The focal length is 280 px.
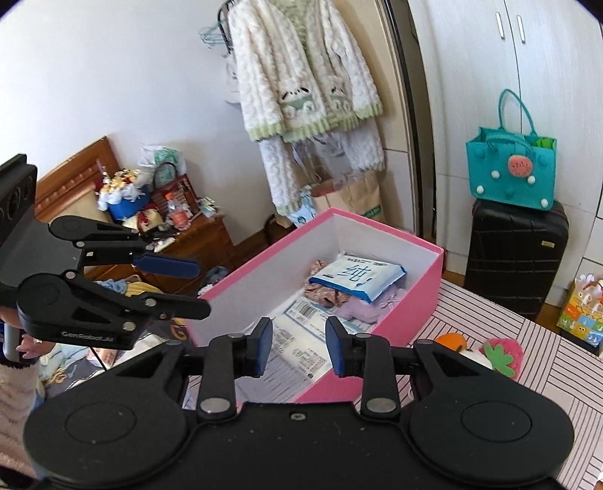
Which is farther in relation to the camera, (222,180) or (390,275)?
(222,180)

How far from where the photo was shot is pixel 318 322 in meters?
0.387

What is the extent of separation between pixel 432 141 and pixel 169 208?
116.9 cm

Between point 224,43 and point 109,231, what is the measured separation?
58.69 inches

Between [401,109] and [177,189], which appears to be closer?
[401,109]

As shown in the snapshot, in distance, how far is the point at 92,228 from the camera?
0.641 ft

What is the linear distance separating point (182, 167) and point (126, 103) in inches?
18.82

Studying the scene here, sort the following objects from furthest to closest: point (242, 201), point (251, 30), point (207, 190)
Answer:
point (242, 201) → point (207, 190) → point (251, 30)

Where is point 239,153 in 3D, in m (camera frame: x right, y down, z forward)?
(-0.338, -0.630, 1.533)

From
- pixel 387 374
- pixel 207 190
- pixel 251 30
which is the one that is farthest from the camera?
pixel 207 190

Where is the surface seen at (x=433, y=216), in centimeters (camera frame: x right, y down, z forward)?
(63.7, -21.2, 119.6)

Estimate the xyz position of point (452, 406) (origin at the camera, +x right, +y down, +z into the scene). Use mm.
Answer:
(35, 33, 51)

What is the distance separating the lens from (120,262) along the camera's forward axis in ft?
0.667

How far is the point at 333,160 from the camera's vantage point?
4.998 feet

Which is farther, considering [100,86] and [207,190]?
[207,190]

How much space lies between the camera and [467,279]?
91.9 cm

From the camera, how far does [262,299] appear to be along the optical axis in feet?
1.415

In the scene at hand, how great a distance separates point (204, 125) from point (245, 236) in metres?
0.739

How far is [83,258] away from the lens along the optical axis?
0.555ft

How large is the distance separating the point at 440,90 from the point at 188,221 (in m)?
1.163

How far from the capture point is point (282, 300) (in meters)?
0.462

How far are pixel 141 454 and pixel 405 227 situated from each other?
60.98 inches

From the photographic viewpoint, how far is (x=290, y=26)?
0.751m
